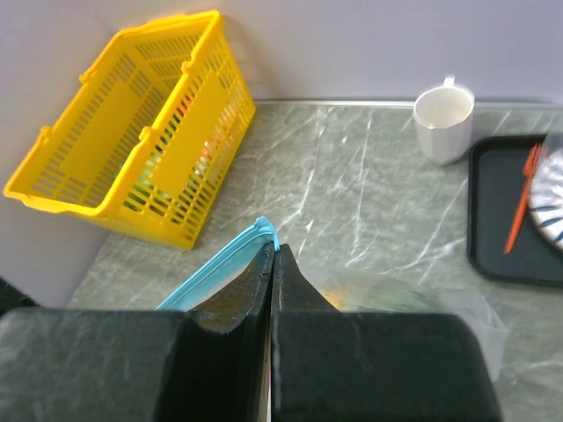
### I need to know if pixel 344,214 is closer than 1.1 metres to the camera.
Yes

### What's the z-distance of pixel 35,38 from the camera? Roughly is fine. Reply in plain English.
Along the camera's viewing axis, pixel 35,38 is 0.68 metres out.

### From where the camera is, is pixel 323,105 the more distant one compared to pixel 100,362?
Yes

### Please tell me the depth of pixel 269,89 as seen from the camera. Roughly is fine. Reply in plain English.
In camera coordinates, pixel 269,89 has a depth of 0.83 metres.

### what depth is pixel 314,183 at
Roughly is fine. Reply in plain English.
Measured from the camera, pixel 314,183 is 0.68 metres away.

### Checking: how far is pixel 345,107 from my camera right now? Roughly is fine. Reply in plain English.
Relative to the camera, pixel 345,107 sits at a depth of 0.74 metres.

